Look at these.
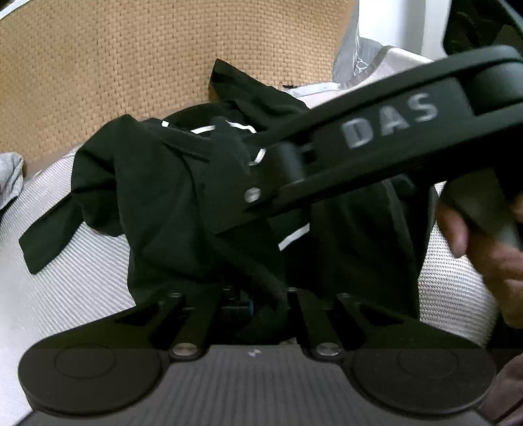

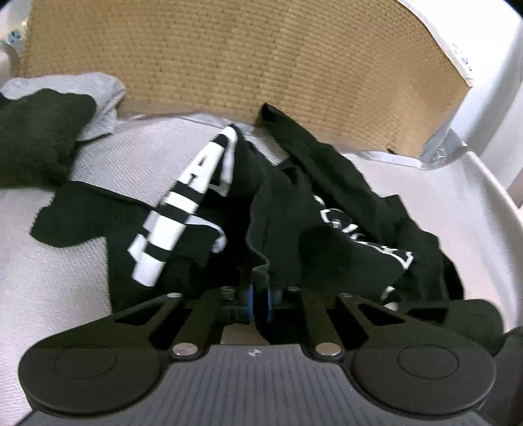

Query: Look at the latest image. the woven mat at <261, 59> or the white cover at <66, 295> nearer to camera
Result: The white cover.
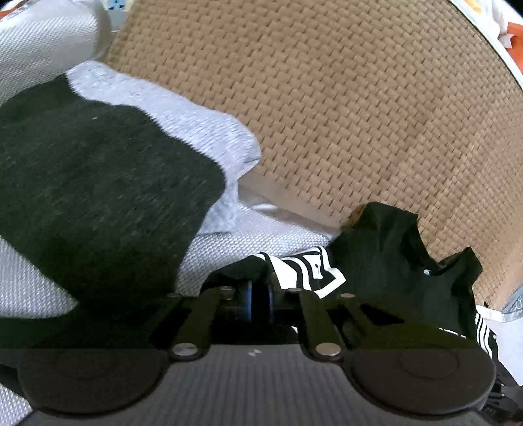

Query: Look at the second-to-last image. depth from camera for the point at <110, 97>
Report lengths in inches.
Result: 11.2 inches.
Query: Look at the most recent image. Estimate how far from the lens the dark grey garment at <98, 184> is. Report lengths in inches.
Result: 4.8 inches.
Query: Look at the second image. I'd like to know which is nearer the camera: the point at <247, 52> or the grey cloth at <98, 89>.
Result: The grey cloth at <98, 89>.
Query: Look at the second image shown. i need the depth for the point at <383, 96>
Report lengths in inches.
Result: 16.7 inches.
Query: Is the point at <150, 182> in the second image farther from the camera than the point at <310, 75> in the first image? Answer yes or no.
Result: No.
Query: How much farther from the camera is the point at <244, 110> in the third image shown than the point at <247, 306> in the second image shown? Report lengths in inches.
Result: 7.0 inches.
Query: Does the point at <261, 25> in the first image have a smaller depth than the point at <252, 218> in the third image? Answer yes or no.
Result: No.
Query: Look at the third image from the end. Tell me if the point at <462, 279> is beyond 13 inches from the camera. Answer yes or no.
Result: No.
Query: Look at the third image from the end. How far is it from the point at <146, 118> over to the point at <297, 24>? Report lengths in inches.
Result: 15.8 inches.
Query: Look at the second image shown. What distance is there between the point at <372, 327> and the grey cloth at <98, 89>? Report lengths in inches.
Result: 15.6 inches.
